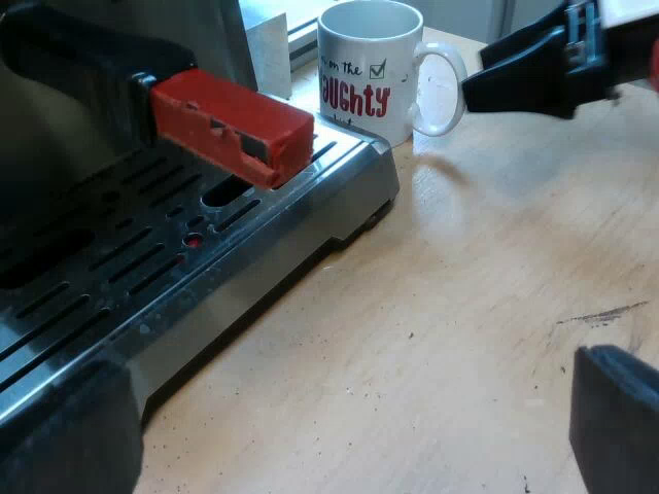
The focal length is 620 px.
Measured from the camera, the spot at (592, 286) is 39.7 cm away.
The spot at (486, 262) lies at a distance from the spot at (72, 62) of about 29.0 cm.
In this image, the depth of the spot at (486, 262) is roughly 41.3 cm.
As for the spot at (72, 62) and the spot at (327, 181), the farther away is the spot at (327, 181).
In terms of distance to the camera, between the spot at (321, 257) and the spot at (106, 446) the larger belongs to the spot at (321, 257).
In this image, the depth of the spot at (150, 26) is roughly 37.2 cm.
